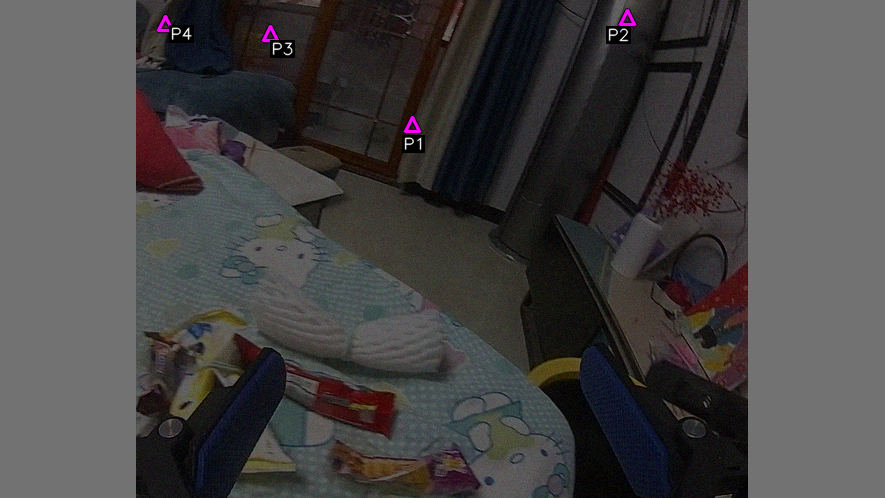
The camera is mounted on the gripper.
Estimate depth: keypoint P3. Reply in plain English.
It's 6.6 ft away.
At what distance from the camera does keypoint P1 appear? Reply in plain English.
About 7.3 ft from the camera.
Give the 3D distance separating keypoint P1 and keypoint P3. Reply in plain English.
Straight line: 4.2 ft.
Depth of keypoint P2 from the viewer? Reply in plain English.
Estimated at 4.5 ft.
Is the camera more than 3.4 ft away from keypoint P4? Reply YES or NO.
YES
